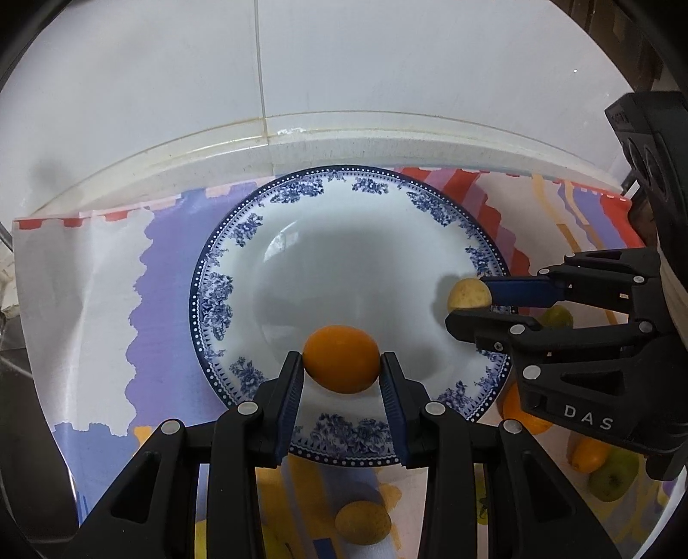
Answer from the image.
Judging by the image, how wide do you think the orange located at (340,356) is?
~3.2 centimeters
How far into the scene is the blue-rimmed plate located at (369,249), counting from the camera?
~17.9 centimeters
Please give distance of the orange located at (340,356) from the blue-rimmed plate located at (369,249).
~9.5 centimeters
